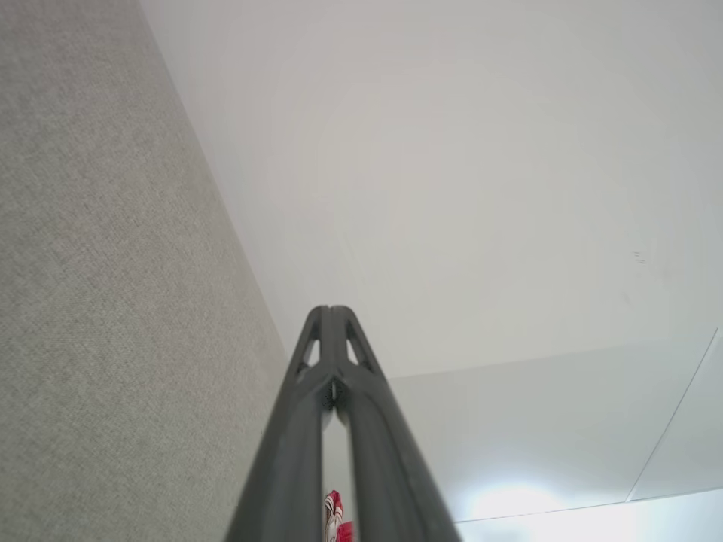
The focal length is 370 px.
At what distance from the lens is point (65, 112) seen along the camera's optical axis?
0.652 feet

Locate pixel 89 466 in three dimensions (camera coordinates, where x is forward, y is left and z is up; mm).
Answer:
(174, 136, -99)

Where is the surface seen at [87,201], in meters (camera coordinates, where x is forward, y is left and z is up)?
(0.205, 0.163, 0.042)

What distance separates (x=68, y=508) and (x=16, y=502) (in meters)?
0.027

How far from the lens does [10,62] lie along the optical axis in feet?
0.545

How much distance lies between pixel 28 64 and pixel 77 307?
0.136 metres

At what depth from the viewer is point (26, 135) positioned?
0.170m

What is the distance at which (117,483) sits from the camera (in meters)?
0.188

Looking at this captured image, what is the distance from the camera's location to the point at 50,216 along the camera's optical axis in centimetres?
17.8

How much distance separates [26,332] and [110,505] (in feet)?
0.329

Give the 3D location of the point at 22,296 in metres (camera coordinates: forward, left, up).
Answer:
(0.156, 0.157, -0.012)

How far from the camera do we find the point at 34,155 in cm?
17.3

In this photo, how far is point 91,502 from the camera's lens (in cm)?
17.1

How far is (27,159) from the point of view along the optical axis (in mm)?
169

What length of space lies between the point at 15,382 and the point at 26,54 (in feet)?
0.568

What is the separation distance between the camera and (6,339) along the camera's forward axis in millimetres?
146
